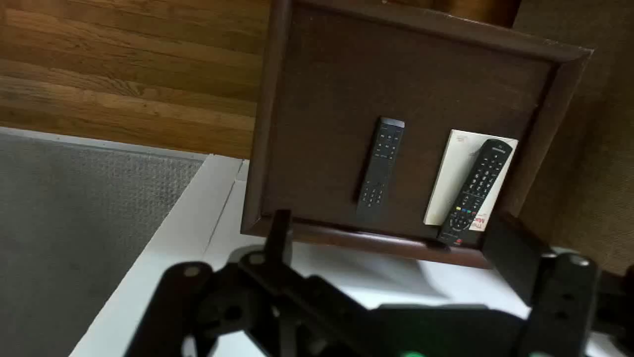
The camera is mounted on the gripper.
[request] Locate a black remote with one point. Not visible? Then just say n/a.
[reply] (474, 190)
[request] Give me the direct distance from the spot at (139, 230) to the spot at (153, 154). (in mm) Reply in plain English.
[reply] 319 mm or so.
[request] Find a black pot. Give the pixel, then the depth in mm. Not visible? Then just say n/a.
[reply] n/a
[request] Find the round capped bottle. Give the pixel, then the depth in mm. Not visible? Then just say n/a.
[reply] n/a
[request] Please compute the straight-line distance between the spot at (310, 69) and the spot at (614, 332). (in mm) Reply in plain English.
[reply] Roughly 531 mm in a straight line.
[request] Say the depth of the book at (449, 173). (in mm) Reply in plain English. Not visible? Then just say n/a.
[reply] Around 662 mm.
